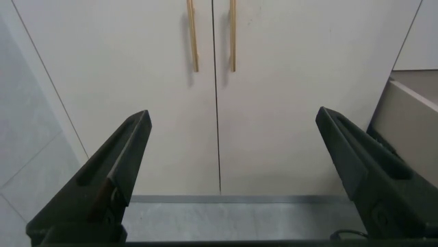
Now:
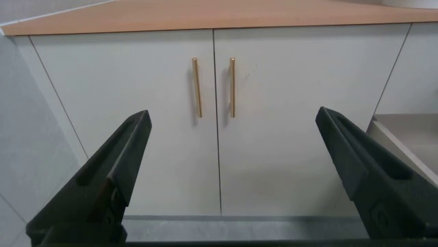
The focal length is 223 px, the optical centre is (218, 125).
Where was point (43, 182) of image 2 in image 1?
[20, 147]
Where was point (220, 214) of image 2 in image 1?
[219, 193]
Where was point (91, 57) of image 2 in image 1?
out of view
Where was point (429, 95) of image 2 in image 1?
out of view
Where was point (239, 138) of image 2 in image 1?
[240, 101]
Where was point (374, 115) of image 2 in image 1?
[391, 75]
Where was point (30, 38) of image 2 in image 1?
out of view
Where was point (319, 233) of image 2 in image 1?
[326, 216]
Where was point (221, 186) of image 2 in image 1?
[220, 161]
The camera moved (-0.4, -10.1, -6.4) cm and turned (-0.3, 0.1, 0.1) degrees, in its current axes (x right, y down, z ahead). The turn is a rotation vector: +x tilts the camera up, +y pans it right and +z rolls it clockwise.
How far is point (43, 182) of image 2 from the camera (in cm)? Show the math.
Same point in image 1: (20, 147)
Lens distortion: small
Corrected for the turn = (20, 147) rotated by (0.3, -0.1, -0.1) degrees = (19, 146)
Parallax in y = 146 - 182 = -36 px
Pixels from centre = 146 - 125 = 21 px
Depth = (focal length * move down - pixels from centre * move ahead) / parallax = (223 * (-10.1) - 21 * (-6.4)) / (-36) = (-2252.3 - (-134.4)) / (-36) = -2117.9 / (-36) = 58.8 cm
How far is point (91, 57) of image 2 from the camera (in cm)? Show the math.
Same point in image 1: out of view, so can't triangulate
Depth by eye ≈ 51.2 cm
